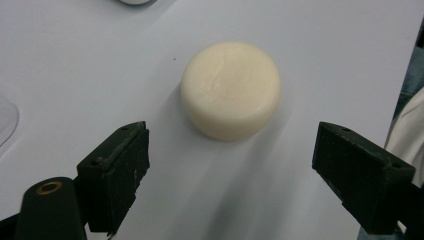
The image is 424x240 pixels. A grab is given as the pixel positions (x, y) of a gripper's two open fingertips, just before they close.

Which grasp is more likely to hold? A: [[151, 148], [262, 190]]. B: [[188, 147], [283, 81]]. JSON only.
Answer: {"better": "B", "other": "misses"}

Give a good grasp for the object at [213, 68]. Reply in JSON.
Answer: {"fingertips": [[172, 95], [286, 106]]}

